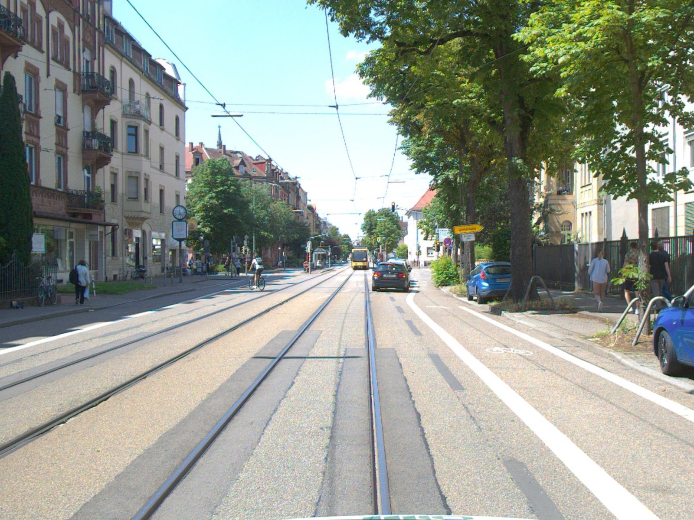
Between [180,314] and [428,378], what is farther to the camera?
[180,314]

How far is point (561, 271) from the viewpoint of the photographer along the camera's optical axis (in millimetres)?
32162

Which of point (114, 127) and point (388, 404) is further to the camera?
point (114, 127)

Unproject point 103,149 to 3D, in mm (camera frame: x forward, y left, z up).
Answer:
(44256, 15077, 6568)

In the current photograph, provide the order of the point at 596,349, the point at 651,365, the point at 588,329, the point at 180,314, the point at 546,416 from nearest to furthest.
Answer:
the point at 546,416
the point at 651,365
the point at 596,349
the point at 588,329
the point at 180,314

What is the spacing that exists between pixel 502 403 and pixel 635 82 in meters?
7.54

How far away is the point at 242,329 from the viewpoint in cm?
1552

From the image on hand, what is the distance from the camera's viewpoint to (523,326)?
1671 centimetres

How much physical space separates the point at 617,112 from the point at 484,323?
21.8 feet

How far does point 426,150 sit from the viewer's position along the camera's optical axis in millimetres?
40507

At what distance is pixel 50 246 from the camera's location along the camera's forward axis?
4356cm

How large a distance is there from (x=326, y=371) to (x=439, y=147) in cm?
2736

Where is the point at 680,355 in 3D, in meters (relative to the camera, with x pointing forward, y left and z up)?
(9.31, -4.53, -1.24)

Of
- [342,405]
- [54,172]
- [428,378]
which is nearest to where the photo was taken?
[342,405]

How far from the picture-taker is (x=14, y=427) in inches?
259

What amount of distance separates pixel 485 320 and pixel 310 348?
739 cm

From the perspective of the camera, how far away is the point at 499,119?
2167 cm

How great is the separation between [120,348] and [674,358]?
9.03m

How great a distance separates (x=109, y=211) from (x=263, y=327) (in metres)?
34.7

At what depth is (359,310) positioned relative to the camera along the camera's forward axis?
20774 mm

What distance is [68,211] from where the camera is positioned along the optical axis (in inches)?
1604

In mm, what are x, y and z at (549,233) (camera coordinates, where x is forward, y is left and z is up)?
(48863, -14332, 1808)

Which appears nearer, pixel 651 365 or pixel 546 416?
pixel 546 416
